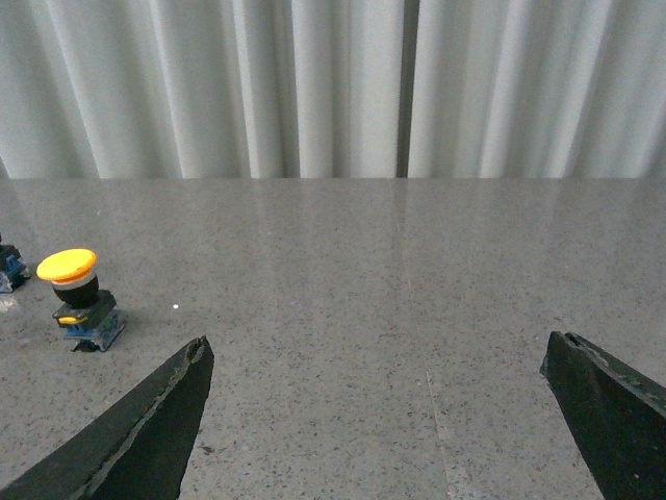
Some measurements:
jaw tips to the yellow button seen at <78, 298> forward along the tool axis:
0.176 meters
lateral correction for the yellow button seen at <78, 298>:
left
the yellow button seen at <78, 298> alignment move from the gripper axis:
left by 0.201 meters; down by 0.114 meters
